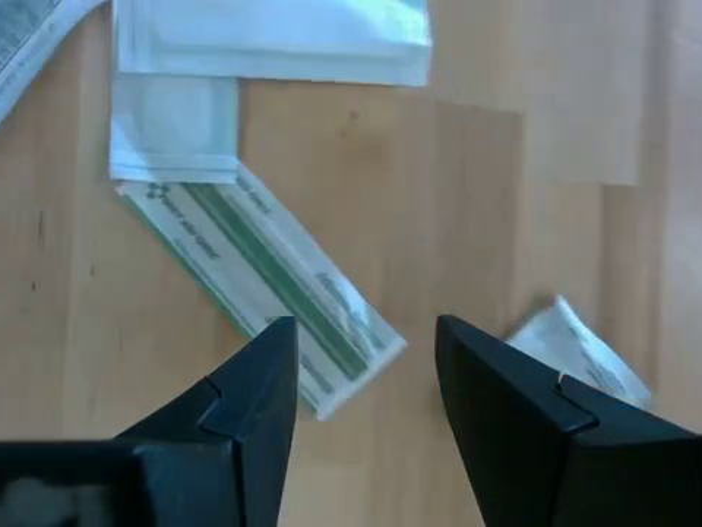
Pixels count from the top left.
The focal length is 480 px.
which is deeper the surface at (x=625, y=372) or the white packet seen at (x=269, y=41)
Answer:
the surface at (x=625, y=372)
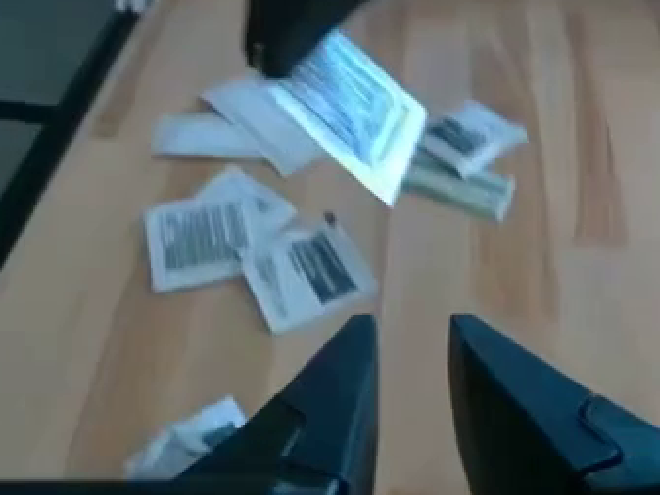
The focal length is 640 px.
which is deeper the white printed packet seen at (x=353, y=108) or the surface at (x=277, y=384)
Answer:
the surface at (x=277, y=384)
